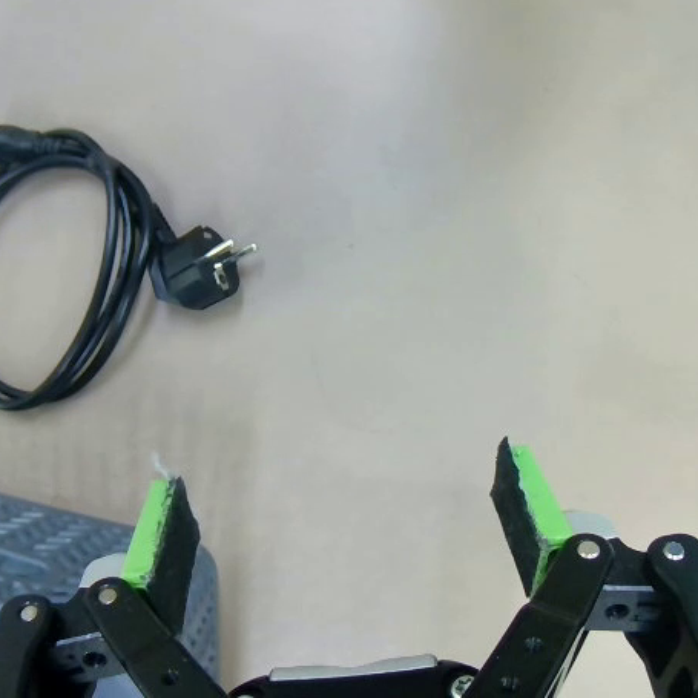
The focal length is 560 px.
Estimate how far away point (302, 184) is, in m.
0.279
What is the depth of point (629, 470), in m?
0.276
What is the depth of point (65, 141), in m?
0.268
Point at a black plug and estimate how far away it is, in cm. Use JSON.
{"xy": [192, 269], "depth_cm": 25.3}
